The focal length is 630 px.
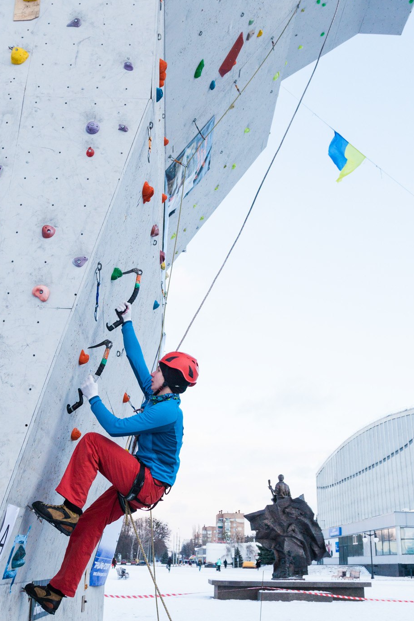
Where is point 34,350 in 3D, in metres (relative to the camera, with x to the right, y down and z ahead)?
(-0.64, 0.15, 2.29)

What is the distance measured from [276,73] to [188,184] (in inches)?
46.2

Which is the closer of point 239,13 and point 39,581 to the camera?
point 39,581

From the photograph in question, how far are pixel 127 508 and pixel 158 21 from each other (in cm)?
214

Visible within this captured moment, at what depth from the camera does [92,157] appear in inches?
101

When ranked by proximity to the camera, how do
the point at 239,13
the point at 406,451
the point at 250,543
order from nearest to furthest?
1. the point at 239,13
2. the point at 406,451
3. the point at 250,543

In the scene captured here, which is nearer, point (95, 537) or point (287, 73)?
point (95, 537)

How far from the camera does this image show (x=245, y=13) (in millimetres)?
3572

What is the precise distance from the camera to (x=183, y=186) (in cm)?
433

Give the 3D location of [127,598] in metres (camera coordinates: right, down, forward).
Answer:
(-1.49, 5.43, 11.49)

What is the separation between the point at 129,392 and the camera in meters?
3.77

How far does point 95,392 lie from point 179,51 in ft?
5.97

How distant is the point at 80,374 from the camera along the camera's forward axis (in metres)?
2.65

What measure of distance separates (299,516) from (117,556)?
3491cm

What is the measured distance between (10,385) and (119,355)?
92 cm

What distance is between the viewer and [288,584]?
1241cm

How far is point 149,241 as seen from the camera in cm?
334

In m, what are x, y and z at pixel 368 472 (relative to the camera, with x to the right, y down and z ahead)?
(13.57, 13.70, 53.08)

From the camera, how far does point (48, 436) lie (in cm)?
239

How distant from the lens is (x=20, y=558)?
2.31 m

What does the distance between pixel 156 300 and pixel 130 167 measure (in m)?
1.45

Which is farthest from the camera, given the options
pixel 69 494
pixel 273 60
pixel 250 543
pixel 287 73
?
pixel 250 543

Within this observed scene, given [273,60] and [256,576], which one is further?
[256,576]
